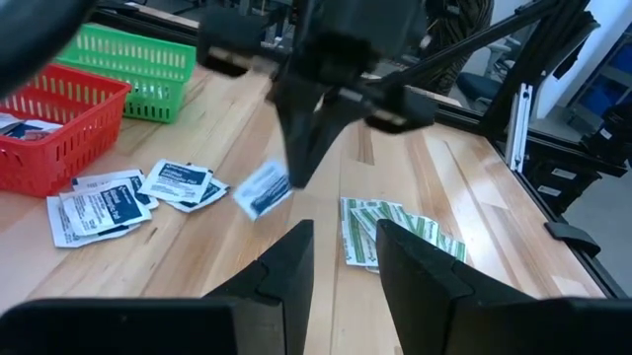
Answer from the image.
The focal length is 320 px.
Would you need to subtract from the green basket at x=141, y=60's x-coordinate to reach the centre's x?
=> No
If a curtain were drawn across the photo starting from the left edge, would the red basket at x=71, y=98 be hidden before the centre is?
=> Yes
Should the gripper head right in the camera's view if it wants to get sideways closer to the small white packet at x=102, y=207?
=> No
